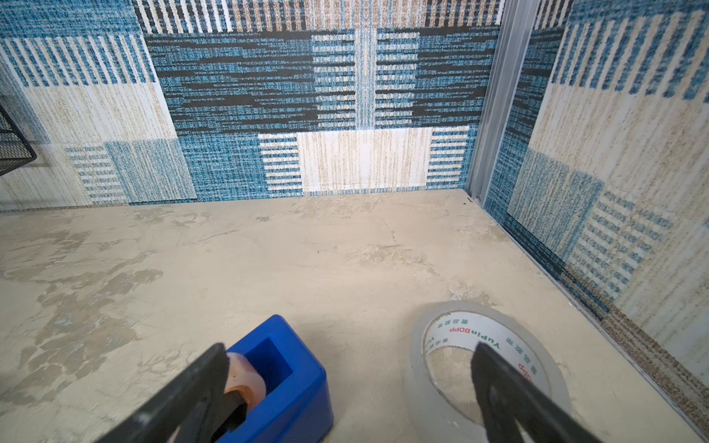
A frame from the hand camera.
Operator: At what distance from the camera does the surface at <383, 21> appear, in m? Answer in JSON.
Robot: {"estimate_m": 0.391}
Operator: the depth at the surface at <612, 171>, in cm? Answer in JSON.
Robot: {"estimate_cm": 27.0}
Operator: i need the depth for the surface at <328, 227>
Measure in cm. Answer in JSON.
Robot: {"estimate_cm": 39.2}
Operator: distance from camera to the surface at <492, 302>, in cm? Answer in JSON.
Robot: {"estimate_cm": 27.1}
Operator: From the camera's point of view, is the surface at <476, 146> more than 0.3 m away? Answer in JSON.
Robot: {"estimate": true}
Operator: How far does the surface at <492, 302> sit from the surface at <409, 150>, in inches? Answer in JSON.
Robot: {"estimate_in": 11.9}
